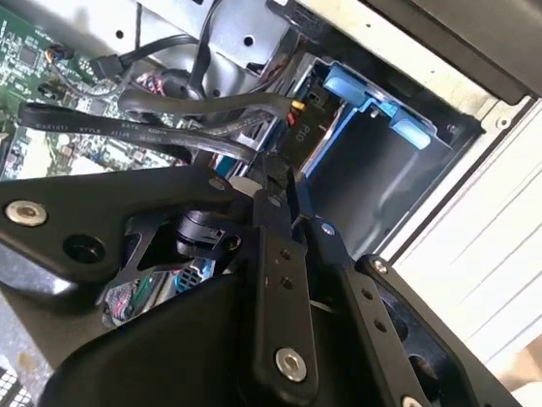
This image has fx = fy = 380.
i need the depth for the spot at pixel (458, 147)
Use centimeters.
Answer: approx. 15.3 centimeters
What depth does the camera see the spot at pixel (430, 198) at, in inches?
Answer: approx. 6.1 inches
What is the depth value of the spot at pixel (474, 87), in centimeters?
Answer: approx. 13.6 centimeters
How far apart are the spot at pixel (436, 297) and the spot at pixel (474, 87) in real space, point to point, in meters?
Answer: approx. 0.289 meters
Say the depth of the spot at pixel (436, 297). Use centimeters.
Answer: approx. 37.7 centimeters
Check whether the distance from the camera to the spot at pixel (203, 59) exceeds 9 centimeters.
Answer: yes
